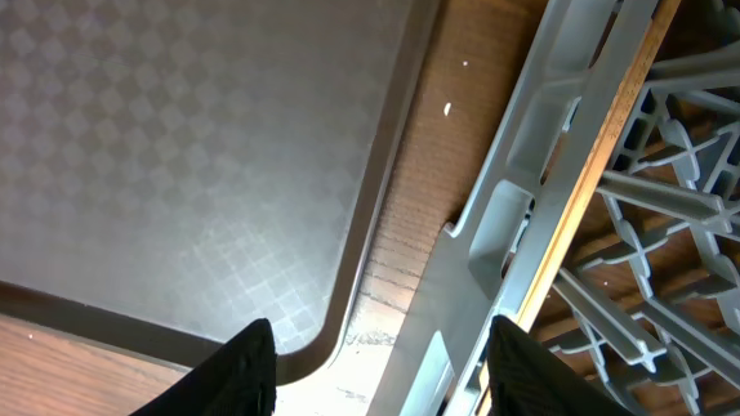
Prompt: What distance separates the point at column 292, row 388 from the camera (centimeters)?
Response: Maybe 24.4 centimeters.

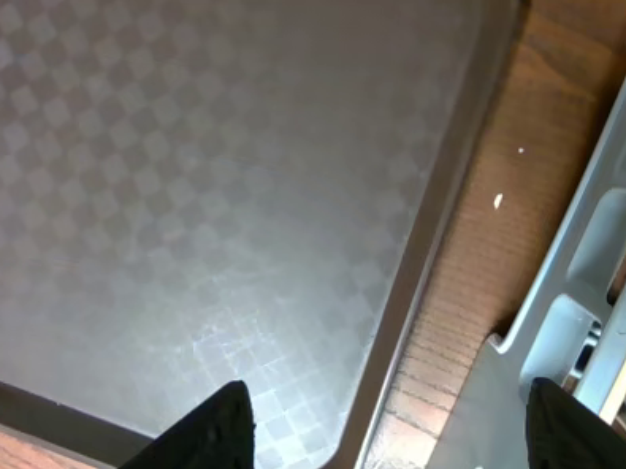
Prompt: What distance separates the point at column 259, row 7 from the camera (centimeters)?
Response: Maybe 24.2 centimeters.

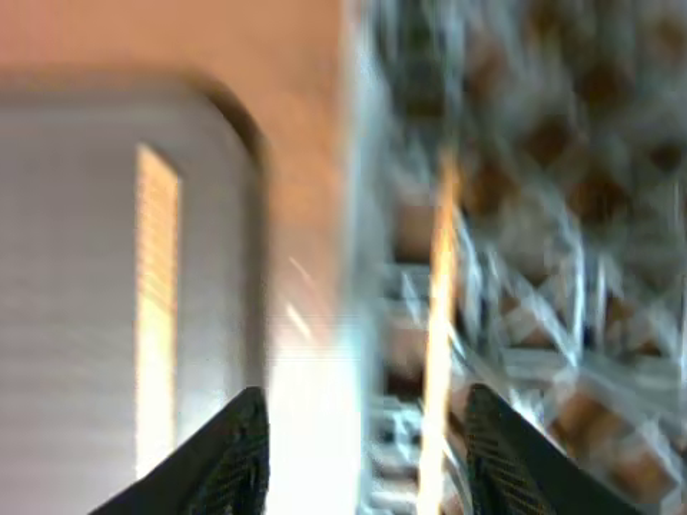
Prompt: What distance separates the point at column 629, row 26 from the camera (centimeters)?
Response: Maybe 21.6 centimeters.

